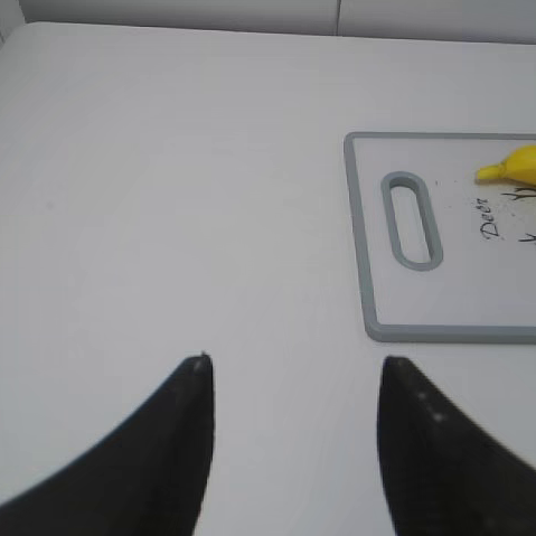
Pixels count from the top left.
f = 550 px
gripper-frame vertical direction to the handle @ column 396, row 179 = down
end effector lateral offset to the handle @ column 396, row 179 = right: 9.5 centimetres
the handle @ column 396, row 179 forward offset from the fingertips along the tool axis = 38.4 centimetres
